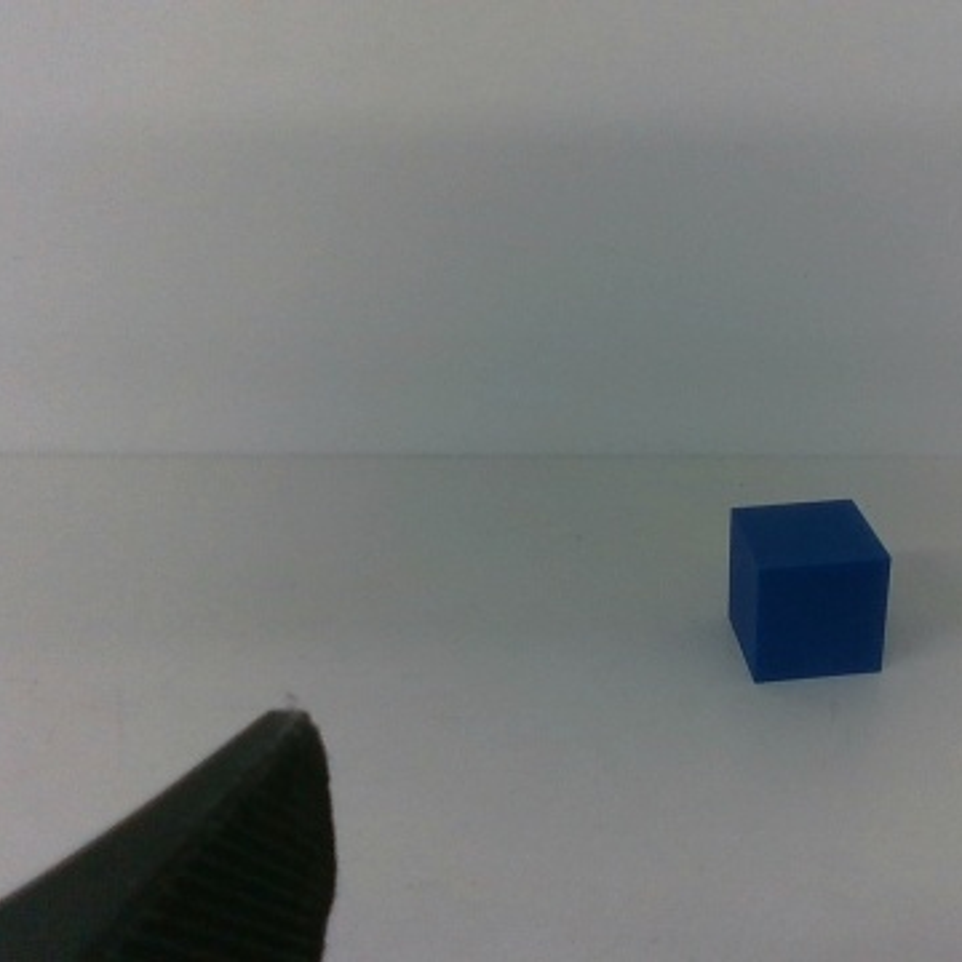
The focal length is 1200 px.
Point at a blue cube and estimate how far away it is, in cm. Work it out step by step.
Pixel: (811, 559)
Endpoints: (803, 502), (816, 676)
Apparent span = √((816 − 803)² + (676 − 502)²) = 174 px
True span ≈ 6.8 cm
Depth = focal length × true span / apparent span = 1200 × 6.8 / 174 = 46.9 cm
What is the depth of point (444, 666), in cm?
47.5
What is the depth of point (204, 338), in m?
0.631
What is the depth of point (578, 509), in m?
0.599
